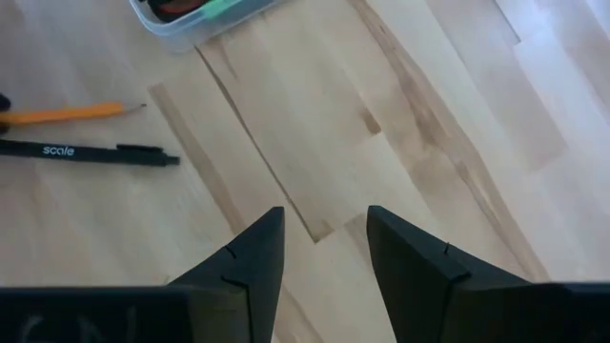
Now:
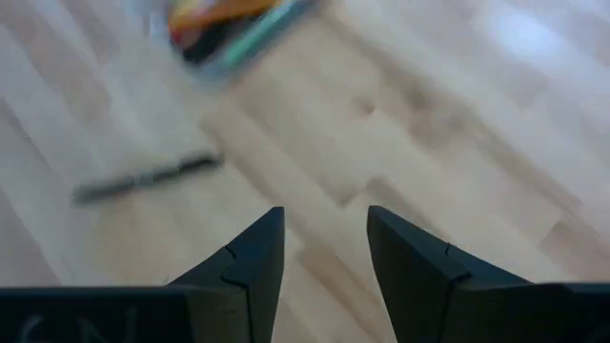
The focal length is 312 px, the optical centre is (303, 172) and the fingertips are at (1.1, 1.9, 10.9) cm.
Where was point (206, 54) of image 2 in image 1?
[177, 1]
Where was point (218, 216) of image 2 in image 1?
[160, 226]
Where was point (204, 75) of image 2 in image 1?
[171, 26]
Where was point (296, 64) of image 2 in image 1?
[298, 42]
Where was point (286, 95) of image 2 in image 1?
[276, 83]
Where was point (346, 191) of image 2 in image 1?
[320, 227]
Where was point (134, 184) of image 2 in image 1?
[46, 156]
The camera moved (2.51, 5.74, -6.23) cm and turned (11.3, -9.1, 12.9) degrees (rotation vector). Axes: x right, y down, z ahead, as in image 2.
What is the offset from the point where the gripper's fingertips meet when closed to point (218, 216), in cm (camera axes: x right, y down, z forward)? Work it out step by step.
Match in image 1: (160, 226)
Lens distortion: small
With the camera's turn undone = (160, 226) rotated by (-11.3, 9.1, -12.9) degrees = (231, 313)
Shift in y = 313 - 216 = 97 px
Pixels from centre = 313 - 172 = 141 px
Depth = (focal length * move down - pixels from centre * move ahead) / shift = (312 * 5.74 - 141 * (-6.23)) / 97 = (1790.88 - (-878.43)) / 97 = 2669.31 / 97 = 27.5 cm
Right of the camera = (x - centre x) * depth / focal length = (218 - 303) * 27.5 / 312 = -7.5 cm
Down from the camera = (y - centre y) * depth / focal length = (216 - 172) * 27.5 / 312 = 3.9 cm
From the fingertips = (right, down, depth) - fingertips = (-7.5, 3.9, 27.5) - (1.1, 1.9, 10.9) = (-8.6, 2.0, 16.6) cm
Between the fingers? no
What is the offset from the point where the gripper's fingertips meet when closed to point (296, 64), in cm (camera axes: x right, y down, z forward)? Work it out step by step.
Match in image 1: (298, 42)
Lens distortion: small
With the camera's turn undone = (298, 42) rotated by (-11.3, 9.1, -12.9) degrees = (326, 108)
Shift in y = 108 - 64 = 44 px
Pixels from centre = 108 - 172 = -64 px
Depth = (focal length * move down - pixels from centre * move ahead) / shift = (312 * 5.74 - (-64) * (-6.23)) / 44 = (1790.88 - 398.72) / 44 = 1392.16 / 44 = 31.6 cm
Right of the camera = (x - centre x) * depth / focal length = (296 - 303) * 31.6 / 312 = -0.7 cm
Down from the camera = (y - centre y) * depth / focal length = (64 - 172) * 31.6 / 312 = -10.9 cm
From the fingertips = (right, down, depth) - fingertips = (-0.7, -10.9, 31.6) - (1.1, 1.9, 10.9) = (-1.8, -12.8, 20.7) cm
Between the fingers? no
